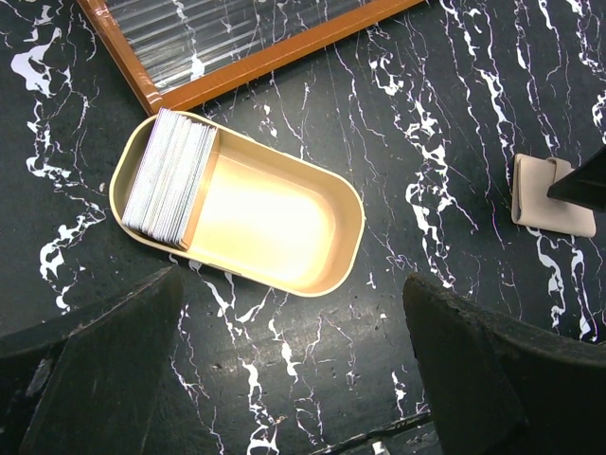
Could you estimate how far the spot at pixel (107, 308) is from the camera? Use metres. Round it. 0.10 metres
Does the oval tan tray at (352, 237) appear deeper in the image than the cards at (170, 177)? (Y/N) Y
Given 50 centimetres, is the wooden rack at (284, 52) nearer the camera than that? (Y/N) Y
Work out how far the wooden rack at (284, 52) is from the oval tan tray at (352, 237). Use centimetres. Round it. 17 centimetres
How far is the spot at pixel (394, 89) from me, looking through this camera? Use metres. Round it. 0.38 metres
